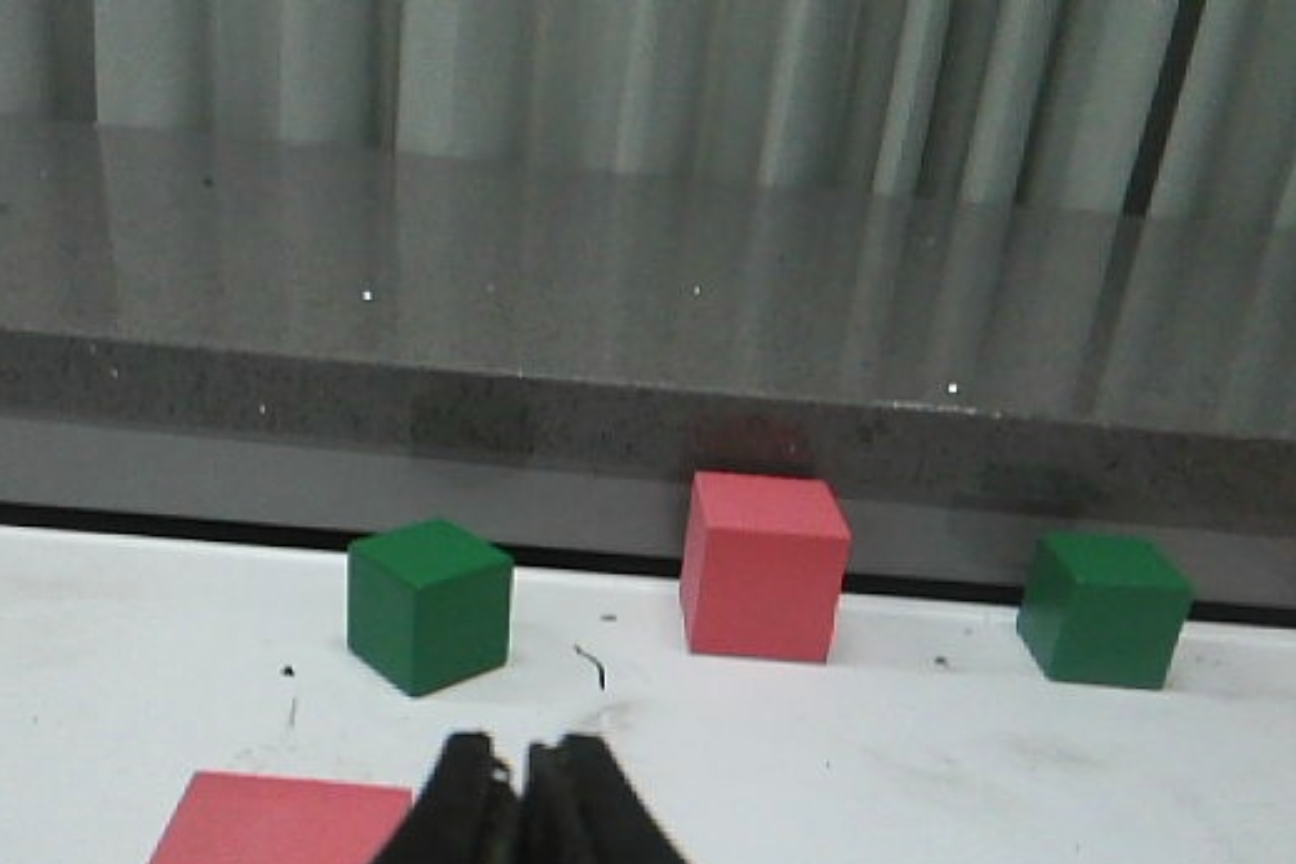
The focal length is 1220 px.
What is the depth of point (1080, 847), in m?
0.43
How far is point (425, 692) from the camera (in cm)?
48.0
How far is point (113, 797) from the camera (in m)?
0.41
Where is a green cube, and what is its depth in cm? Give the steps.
Pixel: (428, 585)
Edges: (429, 523), (429, 692)
Span in pixels = 692 − 523 = 169 px
Physical span ≈ 6.9 cm
Distance from the camera = focal length × physical span ÷ span in pixels = 1220 × 6.9 ÷ 169 = 49.8 cm
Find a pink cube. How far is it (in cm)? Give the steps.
Pixel: (767, 538)
Edges: (758, 655), (772, 478)
Span in pixels = √((772 − 758)² + (655 − 478)²) = 178 px
Physical span ≈ 7.9 cm
Distance from the camera = focal length × physical span ÷ span in pixels = 1220 × 7.9 ÷ 178 = 54.1 cm
